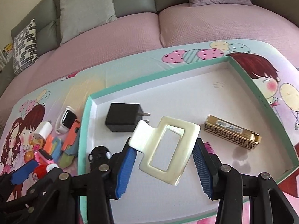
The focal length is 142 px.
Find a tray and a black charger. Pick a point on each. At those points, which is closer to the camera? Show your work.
Tray: at (87, 121), depth ≈ 22.7 cm
Black charger: at (124, 117), depth ≈ 20.6 cm
Depths: 20.6 < 22.7
Closer to the camera: black charger
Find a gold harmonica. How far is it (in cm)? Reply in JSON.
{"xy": [232, 131], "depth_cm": 16.6}
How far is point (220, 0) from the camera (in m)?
0.582
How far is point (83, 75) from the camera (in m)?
0.364
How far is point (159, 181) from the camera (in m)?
0.167
